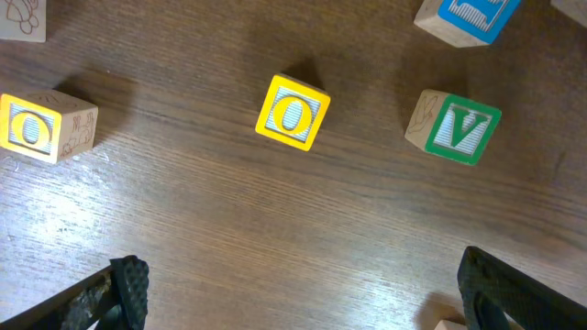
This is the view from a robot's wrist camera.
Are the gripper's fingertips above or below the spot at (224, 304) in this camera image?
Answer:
Above
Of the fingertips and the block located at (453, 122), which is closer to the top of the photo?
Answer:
The block located at (453, 122)
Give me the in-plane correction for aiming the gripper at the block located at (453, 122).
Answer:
Right: 80 mm and up: 27 mm
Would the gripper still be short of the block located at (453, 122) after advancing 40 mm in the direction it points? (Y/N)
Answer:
Y
